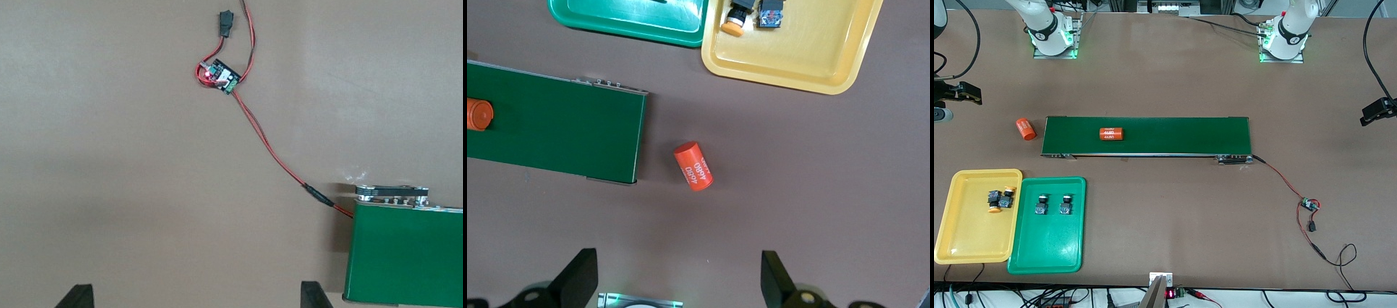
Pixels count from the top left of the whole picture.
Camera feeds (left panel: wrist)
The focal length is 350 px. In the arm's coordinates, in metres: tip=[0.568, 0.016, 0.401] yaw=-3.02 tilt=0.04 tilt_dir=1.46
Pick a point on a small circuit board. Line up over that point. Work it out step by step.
Small circuit board: at (224, 75)
Where the gripper would land: (218, 163)
Gap right in the image ≈ 0.012 m
Gap up in the image ≈ 0.140 m
Image right, in the arm's axes = (cos(yaw), sin(yaw)) = (cos(-3.02), sin(-3.02)) = (-0.993, -0.121)
Image up, in the arm's axes = (-sin(yaw), cos(yaw)) = (0.121, -0.993)
Move = gap right * image right + gap up * image up = 0.012 * (-0.993, -0.121) + 0.140 * (0.121, -0.993) = (0.005, -0.140) m
Target = tip + move = (0.568, 0.016) + (0.005, -0.140) = (0.573, -0.124) m
Distance to move = sqrt(0.005^2 + (-0.140)^2) = 0.140 m
Lined up already (within 0.02 m)? 0.140 >= 0.02, so no
